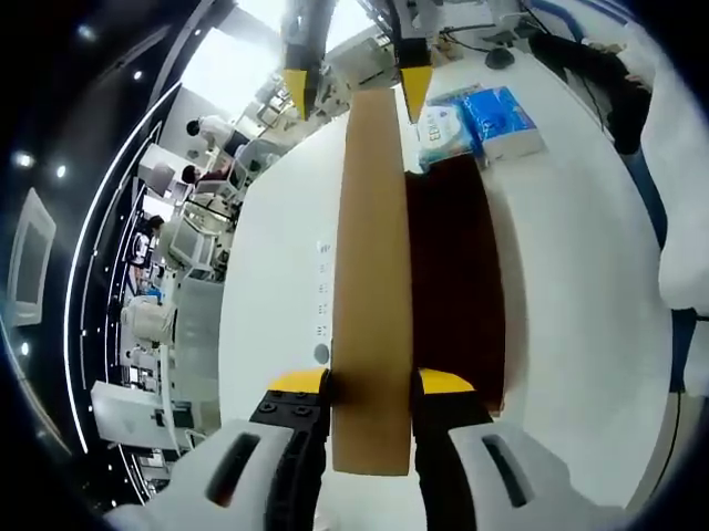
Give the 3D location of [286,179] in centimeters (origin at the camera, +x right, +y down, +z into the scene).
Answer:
(-26.5, -29.9, 71.2)

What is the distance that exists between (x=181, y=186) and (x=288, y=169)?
3.027 meters

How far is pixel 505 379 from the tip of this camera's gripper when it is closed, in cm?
22.0

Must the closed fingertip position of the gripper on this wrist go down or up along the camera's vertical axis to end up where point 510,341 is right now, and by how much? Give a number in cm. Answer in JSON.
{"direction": "down", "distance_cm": 3.8}

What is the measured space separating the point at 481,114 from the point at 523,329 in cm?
31.7

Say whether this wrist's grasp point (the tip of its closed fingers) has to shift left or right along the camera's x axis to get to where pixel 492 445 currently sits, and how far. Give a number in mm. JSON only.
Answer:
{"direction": "right", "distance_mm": 40}

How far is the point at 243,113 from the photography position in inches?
112.99

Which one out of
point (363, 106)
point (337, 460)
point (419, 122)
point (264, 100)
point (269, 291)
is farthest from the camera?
point (264, 100)

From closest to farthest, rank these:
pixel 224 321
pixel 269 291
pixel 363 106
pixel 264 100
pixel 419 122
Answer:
1. pixel 363 106
2. pixel 419 122
3. pixel 269 291
4. pixel 224 321
5. pixel 264 100

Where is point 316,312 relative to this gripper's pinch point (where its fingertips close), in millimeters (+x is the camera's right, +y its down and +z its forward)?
(-94, 35, 324)

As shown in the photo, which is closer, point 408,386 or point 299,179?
point 408,386

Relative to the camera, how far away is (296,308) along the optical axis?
0.489m

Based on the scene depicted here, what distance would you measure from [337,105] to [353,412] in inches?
109.25

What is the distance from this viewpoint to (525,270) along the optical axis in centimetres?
25.0

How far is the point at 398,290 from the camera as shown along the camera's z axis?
11.2 centimetres

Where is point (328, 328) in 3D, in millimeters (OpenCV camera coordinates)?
(-68, 109, 418)

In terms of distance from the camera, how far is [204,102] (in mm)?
2603

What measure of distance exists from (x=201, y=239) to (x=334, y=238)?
6.488ft

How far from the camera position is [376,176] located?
0.134 meters

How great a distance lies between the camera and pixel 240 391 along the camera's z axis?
1.811ft

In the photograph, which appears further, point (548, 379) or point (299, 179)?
point (299, 179)

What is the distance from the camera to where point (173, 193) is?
7.877 feet

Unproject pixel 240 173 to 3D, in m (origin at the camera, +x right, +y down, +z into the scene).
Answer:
(-1.386, -1.069, 2.181)

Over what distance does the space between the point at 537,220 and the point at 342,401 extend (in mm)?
318

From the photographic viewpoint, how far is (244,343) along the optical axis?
59.4 centimetres

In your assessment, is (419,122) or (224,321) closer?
(419,122)

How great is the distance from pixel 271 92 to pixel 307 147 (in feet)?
10.837
